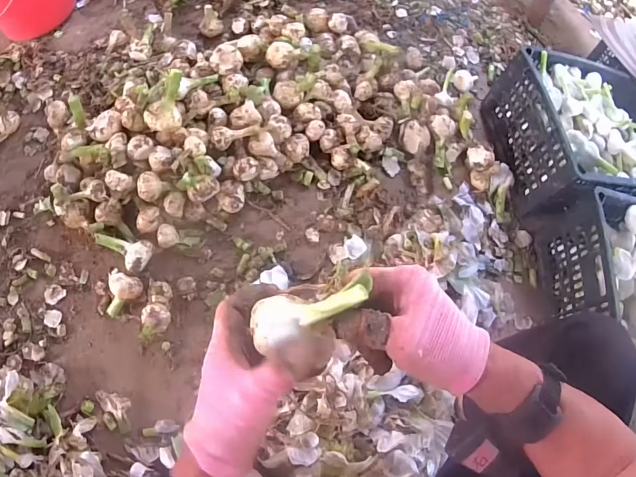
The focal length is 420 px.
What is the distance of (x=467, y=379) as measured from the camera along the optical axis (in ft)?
0.851

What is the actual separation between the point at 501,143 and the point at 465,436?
0.775 metres

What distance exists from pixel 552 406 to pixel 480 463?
2.74 inches

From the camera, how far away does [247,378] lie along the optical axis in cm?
25.3

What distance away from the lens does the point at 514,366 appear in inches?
10.37

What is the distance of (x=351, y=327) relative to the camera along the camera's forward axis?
0.288 metres

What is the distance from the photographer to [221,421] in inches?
9.42

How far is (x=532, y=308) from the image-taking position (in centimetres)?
78.0

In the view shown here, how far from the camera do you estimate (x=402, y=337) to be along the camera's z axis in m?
0.267

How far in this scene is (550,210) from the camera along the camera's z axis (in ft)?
2.568

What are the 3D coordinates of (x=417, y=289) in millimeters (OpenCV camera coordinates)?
(69, 33, 280)

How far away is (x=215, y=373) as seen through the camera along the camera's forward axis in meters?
0.262

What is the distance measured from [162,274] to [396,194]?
467 mm

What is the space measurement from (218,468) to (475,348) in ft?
0.620

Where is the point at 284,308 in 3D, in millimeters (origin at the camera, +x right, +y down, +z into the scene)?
(-23, 50, 295)

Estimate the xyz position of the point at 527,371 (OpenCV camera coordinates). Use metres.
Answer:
(0.157, 0.087, 0.263)
